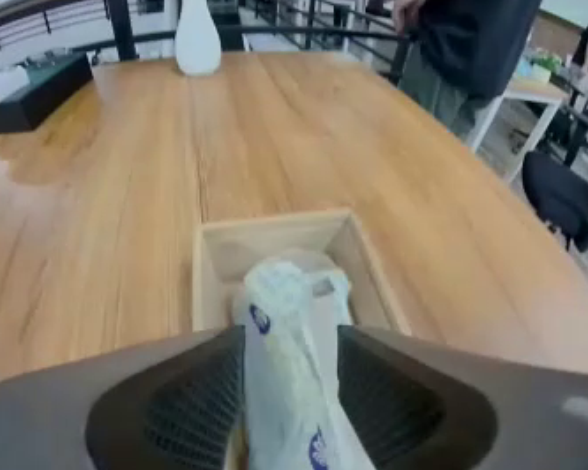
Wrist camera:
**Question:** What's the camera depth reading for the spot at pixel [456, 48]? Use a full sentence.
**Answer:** The spot at pixel [456, 48] has a depth from the camera of 0.532 m.

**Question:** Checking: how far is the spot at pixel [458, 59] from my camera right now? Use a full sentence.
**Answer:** From the viewpoint of this photo, the spot at pixel [458, 59] is 0.544 m away.

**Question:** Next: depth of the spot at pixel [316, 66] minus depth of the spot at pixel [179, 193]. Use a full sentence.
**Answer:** The spot at pixel [316, 66] is farther from the camera than the spot at pixel [179, 193] by 0.306 m.

